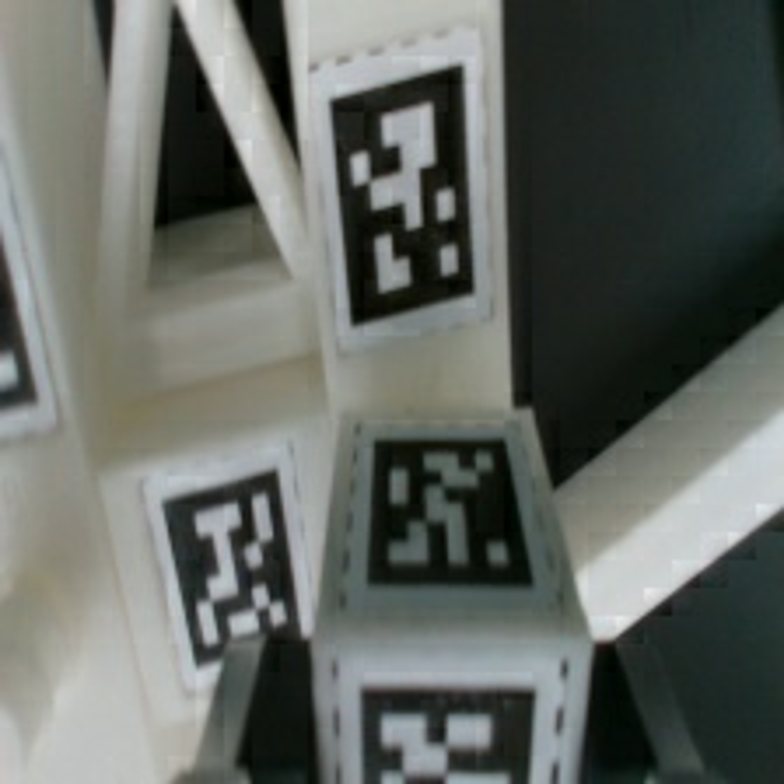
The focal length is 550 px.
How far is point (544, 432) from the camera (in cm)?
20.8
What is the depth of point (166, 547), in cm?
11.8
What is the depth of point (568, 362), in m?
0.202
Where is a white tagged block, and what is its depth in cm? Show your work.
Position in the image: (400, 166)
Endpoints: (324, 193), (485, 184)
Apparent size = √((485 - 324)² + (193 - 184)²) = 161 px
Actual size ≈ 3.2 cm
Distance = focal length × actual size / apparent size = 550 × 3.2 / 161 = 10.9 cm
